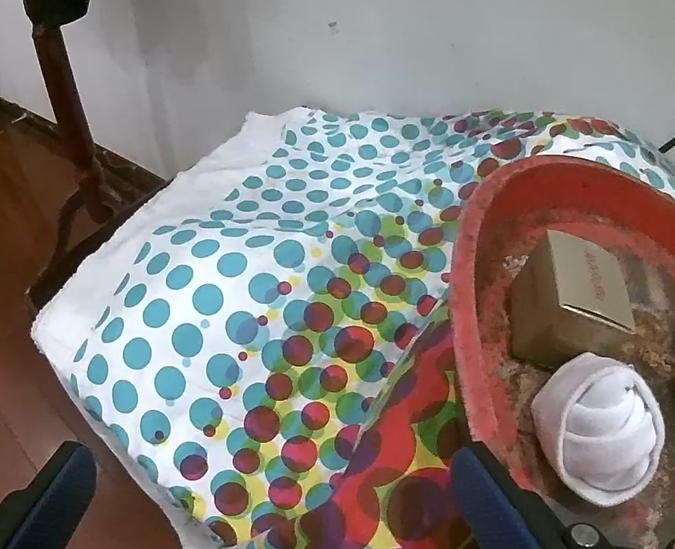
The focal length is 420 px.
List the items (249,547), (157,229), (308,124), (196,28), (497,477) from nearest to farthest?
(497,477) < (249,547) < (157,229) < (308,124) < (196,28)

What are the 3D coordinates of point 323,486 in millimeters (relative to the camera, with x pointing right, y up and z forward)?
(-6, -144, 265)

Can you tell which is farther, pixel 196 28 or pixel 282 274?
pixel 196 28

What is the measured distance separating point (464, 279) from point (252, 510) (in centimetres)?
20.9

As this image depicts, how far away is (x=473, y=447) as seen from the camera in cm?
10.1

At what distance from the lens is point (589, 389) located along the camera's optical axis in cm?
12.7

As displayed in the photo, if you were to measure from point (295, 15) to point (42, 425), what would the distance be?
0.898 m

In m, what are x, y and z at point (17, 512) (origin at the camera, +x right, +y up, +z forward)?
(-0.062, -0.046, 0.055)

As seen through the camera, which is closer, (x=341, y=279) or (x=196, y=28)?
(x=341, y=279)

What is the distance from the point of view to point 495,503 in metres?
0.081

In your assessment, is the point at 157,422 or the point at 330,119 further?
the point at 330,119

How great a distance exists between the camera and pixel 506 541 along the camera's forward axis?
73 millimetres

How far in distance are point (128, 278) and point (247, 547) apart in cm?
25.3

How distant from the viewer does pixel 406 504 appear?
13.3 cm

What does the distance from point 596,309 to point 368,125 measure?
450 millimetres

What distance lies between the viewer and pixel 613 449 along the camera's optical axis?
115mm

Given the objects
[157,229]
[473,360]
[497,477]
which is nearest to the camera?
[497,477]

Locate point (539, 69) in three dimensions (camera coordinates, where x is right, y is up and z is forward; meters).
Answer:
(0.240, 0.239, 0.409)

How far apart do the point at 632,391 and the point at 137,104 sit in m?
1.091

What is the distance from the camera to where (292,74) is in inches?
24.39

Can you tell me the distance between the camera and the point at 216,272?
320 millimetres

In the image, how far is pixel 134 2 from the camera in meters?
0.684

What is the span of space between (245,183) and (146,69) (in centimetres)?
58.1
